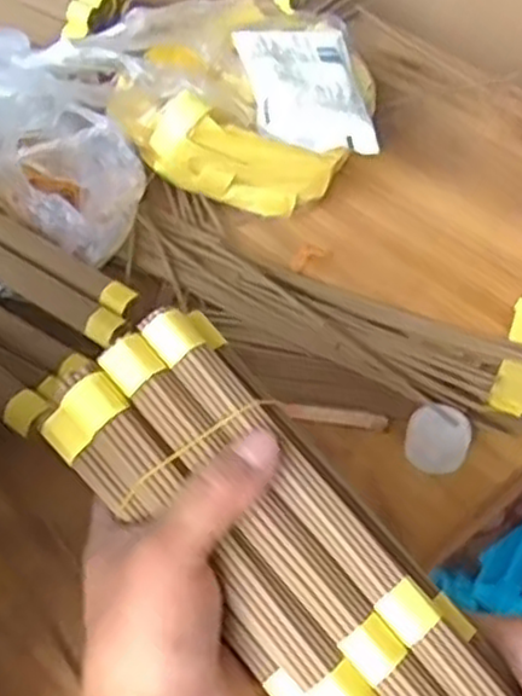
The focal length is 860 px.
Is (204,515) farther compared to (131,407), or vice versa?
(131,407)

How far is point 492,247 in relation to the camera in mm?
649

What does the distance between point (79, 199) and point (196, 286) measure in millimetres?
125

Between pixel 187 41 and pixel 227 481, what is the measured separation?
0.469 m

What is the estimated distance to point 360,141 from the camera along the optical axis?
66.9 cm

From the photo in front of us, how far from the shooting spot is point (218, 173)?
0.651 meters

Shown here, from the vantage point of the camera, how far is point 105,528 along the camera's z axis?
36.7 cm

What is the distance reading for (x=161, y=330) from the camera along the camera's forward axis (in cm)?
37.2

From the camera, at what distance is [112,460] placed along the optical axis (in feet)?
1.166

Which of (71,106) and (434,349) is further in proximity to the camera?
(71,106)

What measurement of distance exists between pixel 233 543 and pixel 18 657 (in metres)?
0.164

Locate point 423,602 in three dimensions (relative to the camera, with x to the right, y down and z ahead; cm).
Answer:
(6.5, 10.2, 34.1)

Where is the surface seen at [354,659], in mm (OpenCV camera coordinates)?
(37, 121, 331)

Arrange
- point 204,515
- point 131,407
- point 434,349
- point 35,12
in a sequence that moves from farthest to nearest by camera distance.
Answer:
1. point 35,12
2. point 434,349
3. point 131,407
4. point 204,515

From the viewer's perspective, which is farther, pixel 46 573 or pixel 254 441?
pixel 46 573

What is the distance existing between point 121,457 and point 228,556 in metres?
0.060

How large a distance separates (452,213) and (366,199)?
0.224 ft

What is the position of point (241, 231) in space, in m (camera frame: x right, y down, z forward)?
(-0.015, -0.089, 0.662)

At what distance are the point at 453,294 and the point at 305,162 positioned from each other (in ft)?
0.499

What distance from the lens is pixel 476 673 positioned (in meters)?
0.332

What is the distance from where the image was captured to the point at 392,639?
33.5cm

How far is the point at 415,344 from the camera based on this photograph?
57.0cm

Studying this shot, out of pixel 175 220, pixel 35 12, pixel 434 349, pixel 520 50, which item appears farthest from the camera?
pixel 520 50
